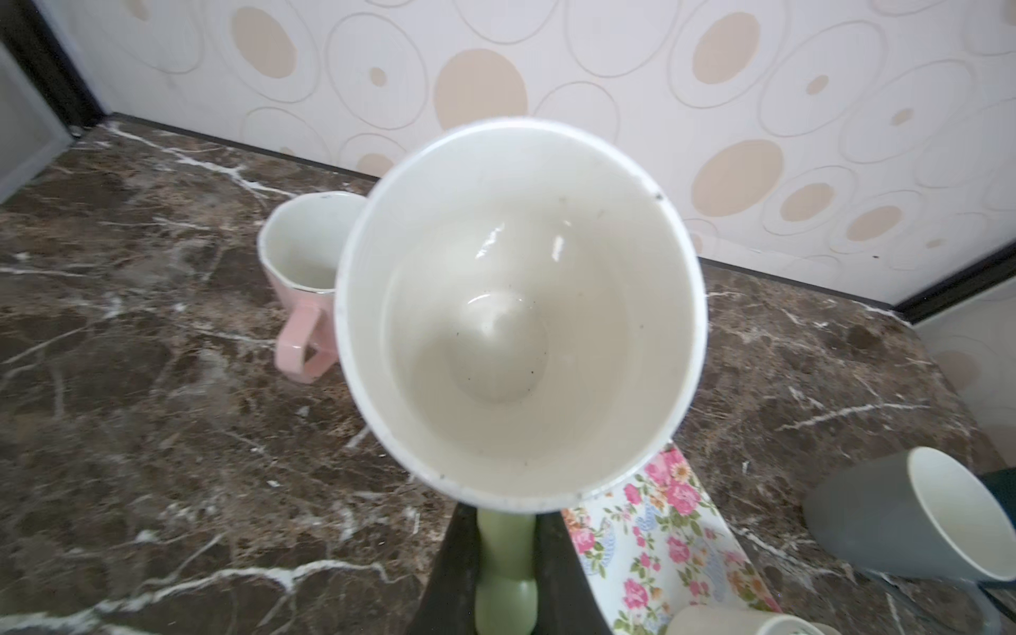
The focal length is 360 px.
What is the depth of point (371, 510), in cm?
25.6
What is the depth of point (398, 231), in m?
0.091
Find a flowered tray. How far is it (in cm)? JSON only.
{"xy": [661, 554], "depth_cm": 28.5}
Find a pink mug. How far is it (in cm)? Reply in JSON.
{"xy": [301, 236], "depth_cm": 24.8}
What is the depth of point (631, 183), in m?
0.087
